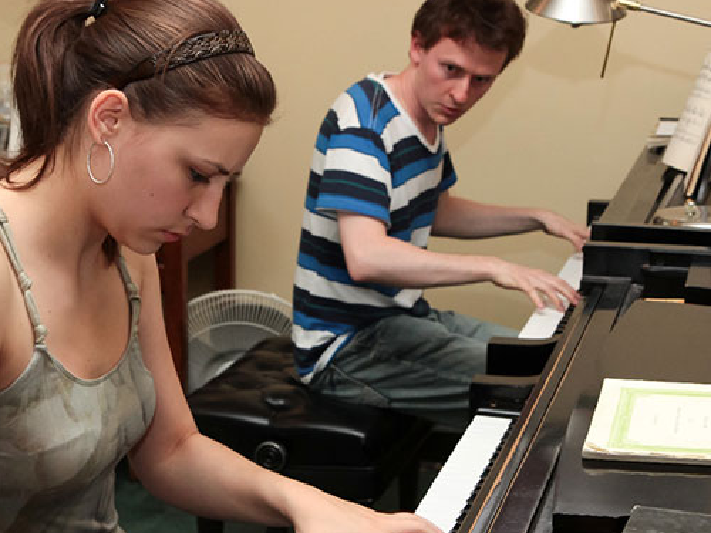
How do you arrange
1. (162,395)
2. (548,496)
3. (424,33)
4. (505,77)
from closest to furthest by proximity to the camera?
1. (548,496)
2. (162,395)
3. (424,33)
4. (505,77)

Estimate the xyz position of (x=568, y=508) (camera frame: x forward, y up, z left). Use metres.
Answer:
(1.03, -0.21, -0.18)

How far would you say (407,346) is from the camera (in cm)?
260

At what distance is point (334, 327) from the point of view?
8.65 feet

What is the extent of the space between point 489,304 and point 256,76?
94.0 inches

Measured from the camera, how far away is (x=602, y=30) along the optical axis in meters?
3.35

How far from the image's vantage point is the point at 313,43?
3586mm

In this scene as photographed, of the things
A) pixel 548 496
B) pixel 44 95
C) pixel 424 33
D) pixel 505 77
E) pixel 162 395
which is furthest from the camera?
pixel 505 77

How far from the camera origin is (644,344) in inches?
57.8

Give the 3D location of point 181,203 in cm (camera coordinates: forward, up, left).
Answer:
(130, 7, 18)

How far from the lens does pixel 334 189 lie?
8.23ft

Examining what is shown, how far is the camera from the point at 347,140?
255 centimetres

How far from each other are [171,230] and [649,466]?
57 cm

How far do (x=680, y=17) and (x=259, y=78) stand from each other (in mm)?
1123

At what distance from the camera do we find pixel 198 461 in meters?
1.53

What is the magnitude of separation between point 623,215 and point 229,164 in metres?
0.96

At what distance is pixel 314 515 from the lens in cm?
131

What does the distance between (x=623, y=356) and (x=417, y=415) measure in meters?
1.21

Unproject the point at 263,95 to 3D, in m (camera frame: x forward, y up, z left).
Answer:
(1.33, 0.18, 0.10)

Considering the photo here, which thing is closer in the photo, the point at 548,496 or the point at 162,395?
the point at 548,496

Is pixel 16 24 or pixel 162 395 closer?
pixel 162 395

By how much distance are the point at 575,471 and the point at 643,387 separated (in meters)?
0.24

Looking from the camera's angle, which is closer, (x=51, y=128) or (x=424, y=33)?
(x=51, y=128)
